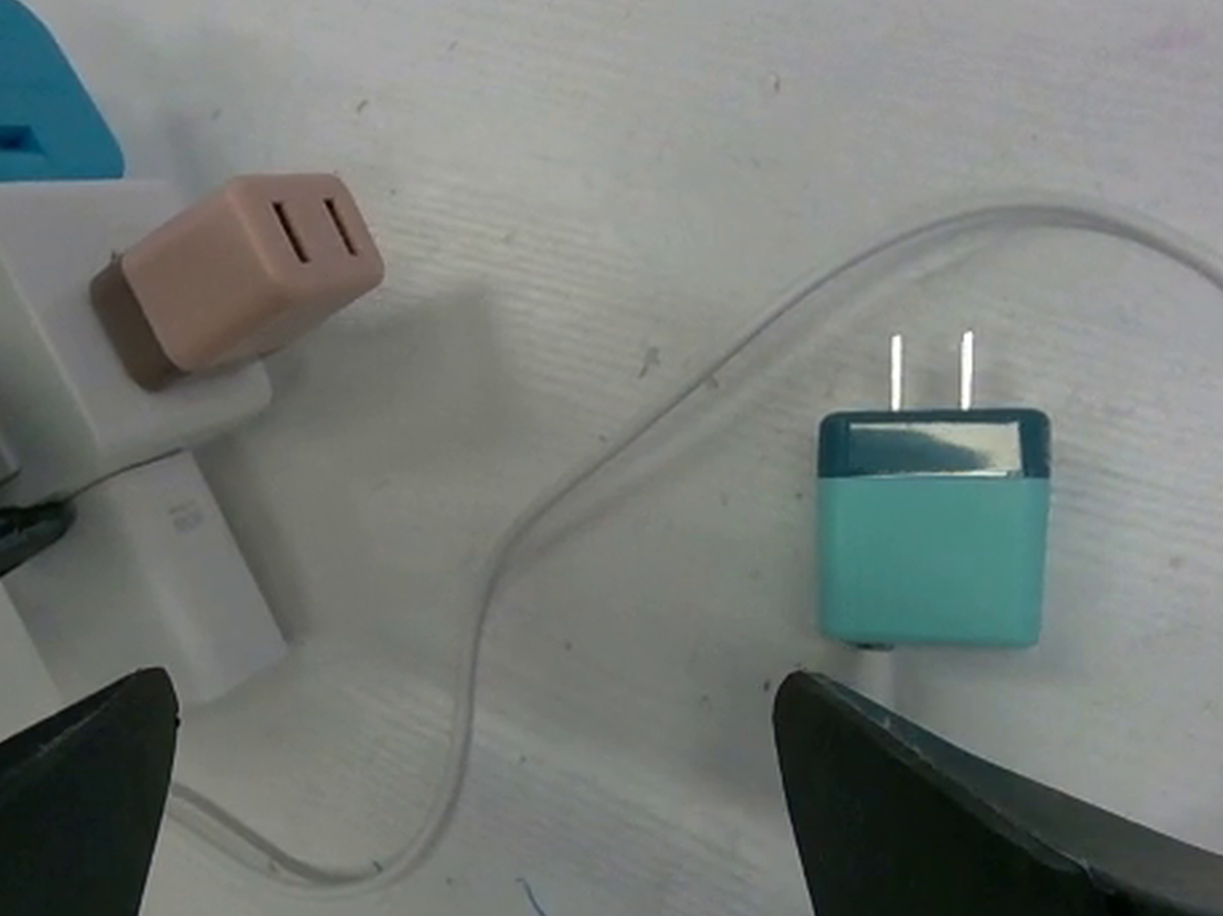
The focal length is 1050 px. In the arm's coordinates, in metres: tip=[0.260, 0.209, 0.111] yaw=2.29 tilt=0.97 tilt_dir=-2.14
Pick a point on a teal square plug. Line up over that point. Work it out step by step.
Teal square plug: at (933, 527)
Going straight down, the gripper lands at: (640, 666)
Gap right in the image ≈ 0.062 m
Gap up in the image ≈ 0.028 m
Image right, in the arm's axes = (cos(yaw), sin(yaw)) = (cos(2.29), sin(2.29)) = (-0.659, 0.752)
Image up, in the arm's axes = (-sin(yaw), cos(yaw)) = (-0.752, -0.659)
Move = gap right · image right + gap up · image up = 0.062 · (-0.659, 0.752) + 0.028 · (-0.752, -0.659) = (-0.062, 0.028) m
Goal = tip + move = (0.260, 0.209) + (-0.062, 0.028) = (0.198, 0.237) m
Length of the move = √((-0.062)² + 0.028²) = 0.068 m
Lined up to begin with (within 0.02 m)? 0.068 ≥ 0.02, so no
